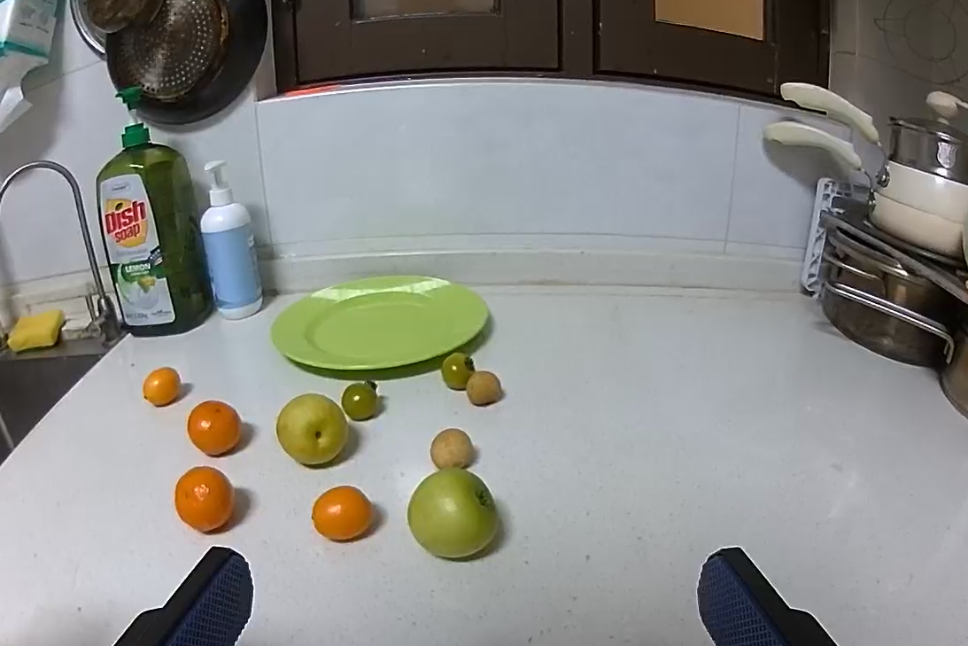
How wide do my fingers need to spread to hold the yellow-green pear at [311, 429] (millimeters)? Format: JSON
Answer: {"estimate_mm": 53}
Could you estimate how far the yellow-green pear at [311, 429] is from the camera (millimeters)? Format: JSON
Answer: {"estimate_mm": 356}
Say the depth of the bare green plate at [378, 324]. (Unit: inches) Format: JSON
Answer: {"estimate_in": 22.3}
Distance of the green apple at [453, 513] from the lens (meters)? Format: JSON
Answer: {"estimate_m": 0.284}
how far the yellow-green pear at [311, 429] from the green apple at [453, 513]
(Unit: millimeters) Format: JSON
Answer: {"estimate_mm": 128}
